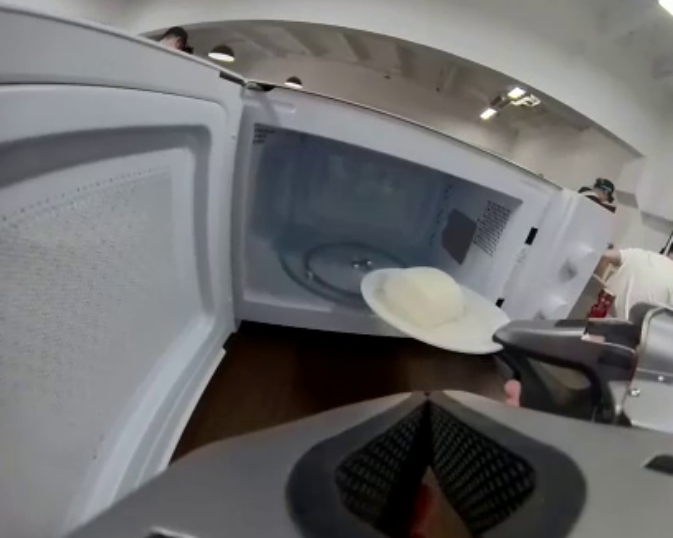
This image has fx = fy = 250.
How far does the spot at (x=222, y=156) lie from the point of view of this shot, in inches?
approximately 7.3 inches
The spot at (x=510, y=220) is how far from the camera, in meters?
approximately 0.233 meters
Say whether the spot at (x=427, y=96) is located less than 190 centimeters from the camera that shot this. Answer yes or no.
no
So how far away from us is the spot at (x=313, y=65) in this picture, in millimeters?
approximately 3927 millimeters
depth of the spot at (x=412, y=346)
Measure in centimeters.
approximately 31.0 centimeters
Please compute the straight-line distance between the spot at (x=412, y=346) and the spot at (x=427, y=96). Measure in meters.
approximately 4.842 meters
